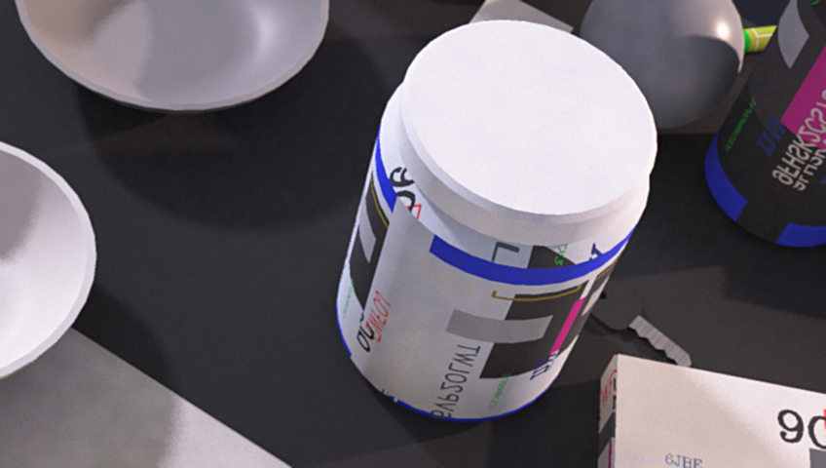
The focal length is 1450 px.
- whether the jar located at (492, 217) is farther from the viewer than the ball located at (671, 52)
- no
- Camera-to-key located at (626, 316) range?
- Close to 0.549 metres.
- Check which of the spot at pixel (534, 21) and the spot at pixel (666, 419) is farther from the camera.
- The spot at pixel (534, 21) is more distant.
- What's the straight distance from the jar located at (492, 217) over to the ball located at (671, 52)?
- Looks like 0.175 metres.
